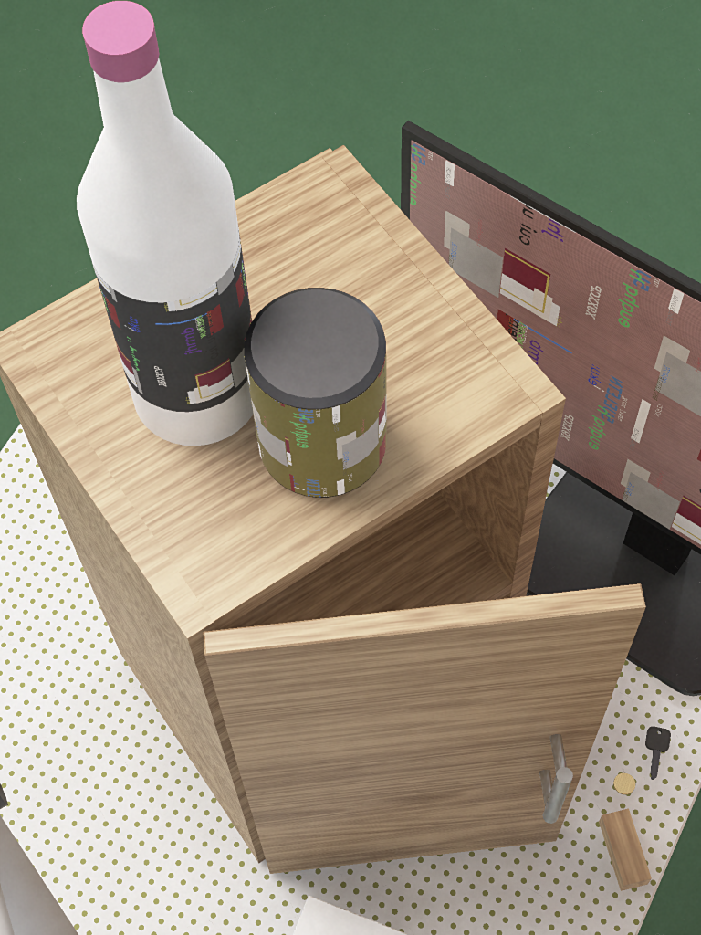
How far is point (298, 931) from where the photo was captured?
4.091 ft

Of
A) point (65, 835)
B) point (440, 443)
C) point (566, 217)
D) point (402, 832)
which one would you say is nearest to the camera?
point (440, 443)

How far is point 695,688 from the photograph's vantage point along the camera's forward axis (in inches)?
53.69

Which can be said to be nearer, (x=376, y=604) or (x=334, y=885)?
(x=376, y=604)

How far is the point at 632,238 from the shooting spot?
7.746 ft

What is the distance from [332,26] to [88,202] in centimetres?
193.0

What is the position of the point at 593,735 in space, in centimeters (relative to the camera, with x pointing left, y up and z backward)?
(-16.5, -18.1, -105.4)

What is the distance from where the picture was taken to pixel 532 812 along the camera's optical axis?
1218 mm

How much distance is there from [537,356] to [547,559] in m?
0.248

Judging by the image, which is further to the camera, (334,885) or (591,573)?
(591,573)

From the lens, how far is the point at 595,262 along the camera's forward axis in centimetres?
109.9

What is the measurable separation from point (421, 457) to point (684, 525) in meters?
0.480

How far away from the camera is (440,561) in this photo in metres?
1.142

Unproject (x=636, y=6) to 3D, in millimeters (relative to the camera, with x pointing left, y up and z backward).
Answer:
(-473, 762, -2575)

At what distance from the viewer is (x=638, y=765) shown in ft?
4.408

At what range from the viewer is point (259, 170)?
2.437 metres

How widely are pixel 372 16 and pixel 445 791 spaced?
1.744 meters
